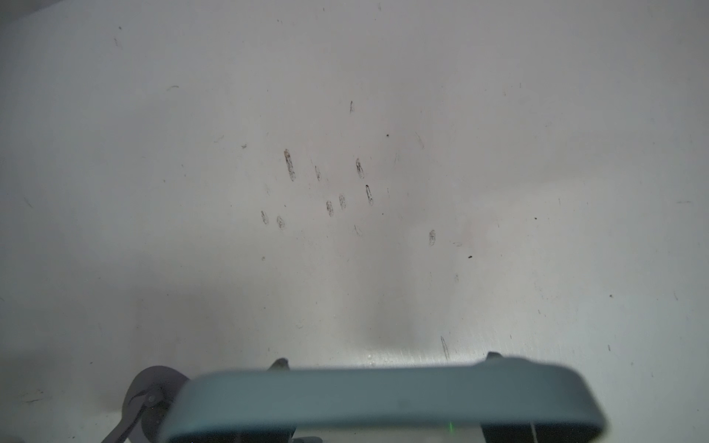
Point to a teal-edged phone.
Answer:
(383,399)

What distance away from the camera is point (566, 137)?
6.58 inches

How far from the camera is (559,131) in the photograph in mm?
167

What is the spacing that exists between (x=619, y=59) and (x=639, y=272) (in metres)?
0.13

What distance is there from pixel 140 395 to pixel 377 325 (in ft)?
0.68

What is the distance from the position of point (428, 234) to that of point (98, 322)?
11.25 inches

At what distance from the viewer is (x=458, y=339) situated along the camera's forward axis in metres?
0.18

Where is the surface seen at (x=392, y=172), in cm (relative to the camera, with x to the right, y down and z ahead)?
(1.3, -4.1, 18.0)

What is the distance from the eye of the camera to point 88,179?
20.4 cm

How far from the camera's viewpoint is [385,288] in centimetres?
18.5

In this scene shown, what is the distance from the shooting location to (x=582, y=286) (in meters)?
0.17

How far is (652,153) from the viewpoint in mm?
162

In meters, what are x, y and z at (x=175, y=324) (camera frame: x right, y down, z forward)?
(-0.165, 0.071, 0.204)

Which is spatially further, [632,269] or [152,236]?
[152,236]

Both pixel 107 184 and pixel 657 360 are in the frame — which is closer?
pixel 657 360

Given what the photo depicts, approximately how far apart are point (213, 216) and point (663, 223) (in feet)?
1.05

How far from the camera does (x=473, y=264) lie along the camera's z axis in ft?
0.58
